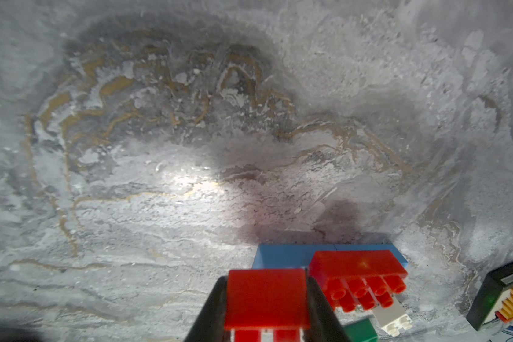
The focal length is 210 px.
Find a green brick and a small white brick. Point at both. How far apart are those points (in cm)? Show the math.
Green brick: at (361, 332), depth ≈ 24.6 cm
Small white brick: at (392, 317), depth ≈ 23.0 cm
Gap in the image plane ≈ 3.9 cm
Depth gap = 24.6 − 23.0 = 1.6 cm
Straight-line distance = √(gap in the image plane² + depth gap²) = √(3.9² + 1.6²) = 4.2 cm
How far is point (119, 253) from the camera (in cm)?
12.8
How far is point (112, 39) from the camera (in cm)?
7.8
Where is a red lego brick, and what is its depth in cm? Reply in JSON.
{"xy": [357, 277], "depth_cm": 13.6}
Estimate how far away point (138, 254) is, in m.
0.13
